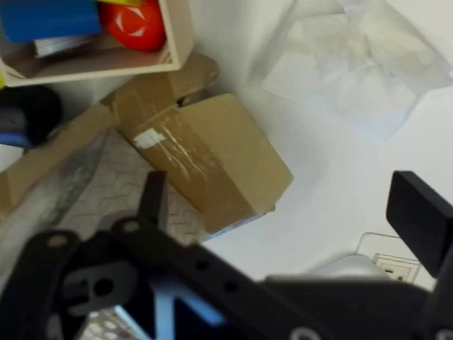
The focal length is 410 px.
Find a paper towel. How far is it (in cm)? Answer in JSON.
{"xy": [353, 55], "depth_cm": 30.3}
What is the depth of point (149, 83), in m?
0.307
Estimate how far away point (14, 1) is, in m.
0.256
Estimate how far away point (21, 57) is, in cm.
29.7
